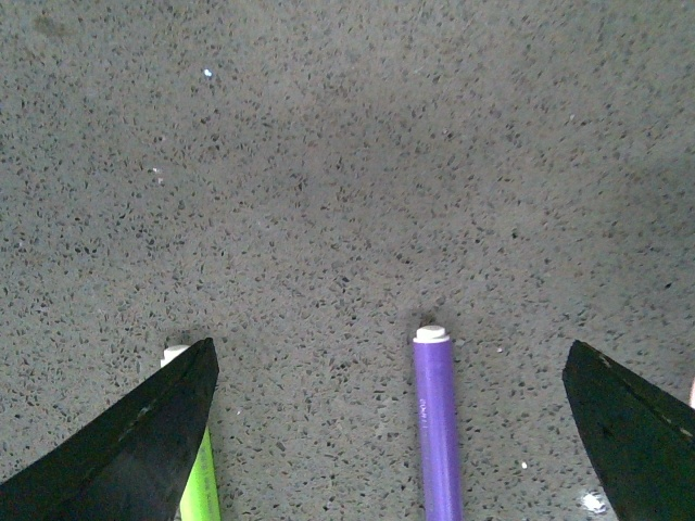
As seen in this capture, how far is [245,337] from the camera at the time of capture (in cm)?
18.8

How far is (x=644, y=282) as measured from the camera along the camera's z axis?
0.614ft

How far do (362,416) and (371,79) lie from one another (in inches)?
5.92

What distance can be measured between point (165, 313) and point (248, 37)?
133 mm

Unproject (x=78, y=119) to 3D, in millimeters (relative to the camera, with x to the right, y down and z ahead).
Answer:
(-125, -68, 200)

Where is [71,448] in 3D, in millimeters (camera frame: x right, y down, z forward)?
(-42, 28, 65)

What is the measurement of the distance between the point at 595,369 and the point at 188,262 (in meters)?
0.161

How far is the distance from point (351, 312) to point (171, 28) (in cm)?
15.8

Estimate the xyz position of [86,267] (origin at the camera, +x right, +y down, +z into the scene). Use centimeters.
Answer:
(-11.7, 0.0, 19.2)

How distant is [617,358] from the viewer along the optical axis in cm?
18.4

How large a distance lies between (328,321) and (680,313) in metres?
0.152

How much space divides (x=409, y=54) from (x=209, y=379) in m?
0.171

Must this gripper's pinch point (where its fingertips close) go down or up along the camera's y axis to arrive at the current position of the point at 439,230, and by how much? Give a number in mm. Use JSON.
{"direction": "up", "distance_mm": 37}

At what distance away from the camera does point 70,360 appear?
0.188 m

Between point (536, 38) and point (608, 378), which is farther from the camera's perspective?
point (536, 38)

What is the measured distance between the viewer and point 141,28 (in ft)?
0.669

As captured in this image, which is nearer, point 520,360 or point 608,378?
point 608,378

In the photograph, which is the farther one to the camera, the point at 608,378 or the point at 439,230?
the point at 439,230

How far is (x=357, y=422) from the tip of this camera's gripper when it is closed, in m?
0.094

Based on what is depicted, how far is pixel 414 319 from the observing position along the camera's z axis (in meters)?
0.188

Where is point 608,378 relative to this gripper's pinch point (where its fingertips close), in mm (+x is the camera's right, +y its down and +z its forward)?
(42, 0, -17)

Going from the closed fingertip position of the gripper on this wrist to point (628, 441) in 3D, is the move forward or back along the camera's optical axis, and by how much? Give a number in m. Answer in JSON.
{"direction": "back", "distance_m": 0.022}

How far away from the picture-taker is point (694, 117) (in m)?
0.194

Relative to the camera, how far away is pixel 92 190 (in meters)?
0.196

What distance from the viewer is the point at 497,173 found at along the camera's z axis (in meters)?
0.193
